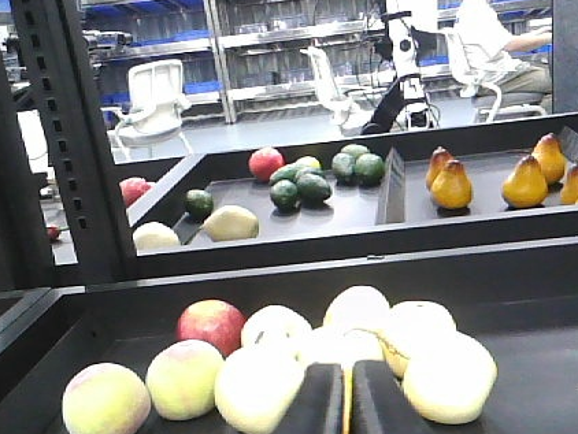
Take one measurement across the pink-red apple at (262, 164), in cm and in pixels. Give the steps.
Real span ≈ 7.6 cm
Edges: (254, 174), (276, 150)
Span in pixels = √((276 - 254)² + (174 - 150)²) = 33 px
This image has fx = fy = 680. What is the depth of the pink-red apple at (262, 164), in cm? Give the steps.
Depth = focal length · real span / span in pixels = 680 · 7.6 / 33 = 156.6 cm
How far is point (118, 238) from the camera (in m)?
0.90
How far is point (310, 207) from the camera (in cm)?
133.9
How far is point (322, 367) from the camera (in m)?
0.11
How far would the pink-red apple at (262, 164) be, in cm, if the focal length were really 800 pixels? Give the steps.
Depth = focal length · real span / span in pixels = 800 · 7.6 / 33 = 184.2 cm
